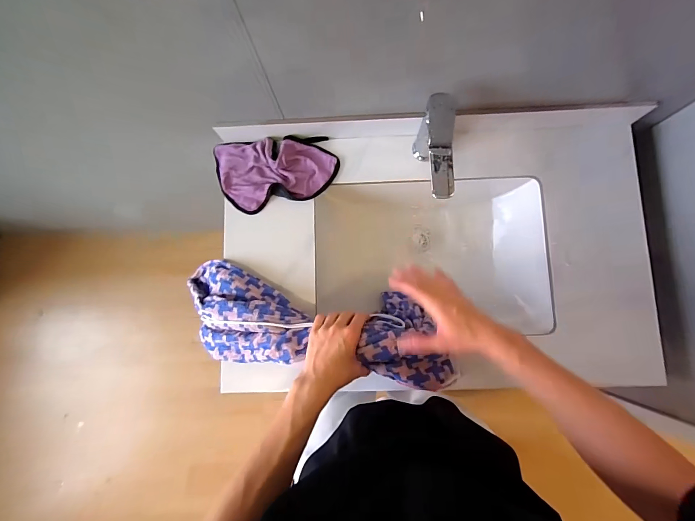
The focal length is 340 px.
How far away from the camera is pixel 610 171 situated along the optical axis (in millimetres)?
627

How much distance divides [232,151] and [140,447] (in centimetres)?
171.5

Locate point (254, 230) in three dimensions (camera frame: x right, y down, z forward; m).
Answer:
(-0.180, -0.058, 0.649)

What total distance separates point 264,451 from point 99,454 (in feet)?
5.373

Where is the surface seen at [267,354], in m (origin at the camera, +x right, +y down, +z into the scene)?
(-0.132, 0.157, 0.560)

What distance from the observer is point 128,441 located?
5.333ft

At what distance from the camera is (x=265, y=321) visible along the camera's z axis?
0.571m

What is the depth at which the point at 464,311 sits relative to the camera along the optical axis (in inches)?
18.76

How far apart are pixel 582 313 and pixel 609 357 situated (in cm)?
8.4

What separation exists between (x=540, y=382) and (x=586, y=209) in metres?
0.392

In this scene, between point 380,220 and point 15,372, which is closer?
point 380,220

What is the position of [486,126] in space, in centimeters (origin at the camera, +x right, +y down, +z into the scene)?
(26.1, -25.1, 63.2)

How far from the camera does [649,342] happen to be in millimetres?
593

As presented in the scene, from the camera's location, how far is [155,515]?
5.465 ft

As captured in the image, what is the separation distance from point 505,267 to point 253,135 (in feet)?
1.844

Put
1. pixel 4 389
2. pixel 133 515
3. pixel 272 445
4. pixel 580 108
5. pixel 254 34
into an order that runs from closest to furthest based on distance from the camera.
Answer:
1. pixel 272 445
2. pixel 254 34
3. pixel 580 108
4. pixel 4 389
5. pixel 133 515

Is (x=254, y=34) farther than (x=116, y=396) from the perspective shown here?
No

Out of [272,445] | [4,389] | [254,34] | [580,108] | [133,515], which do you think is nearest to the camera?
[272,445]

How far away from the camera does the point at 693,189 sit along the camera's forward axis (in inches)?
22.61

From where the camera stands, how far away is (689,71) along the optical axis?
549 millimetres

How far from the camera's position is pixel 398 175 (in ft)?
2.212

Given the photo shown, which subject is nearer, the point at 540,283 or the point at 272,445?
the point at 272,445

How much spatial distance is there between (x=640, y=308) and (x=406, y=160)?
496mm
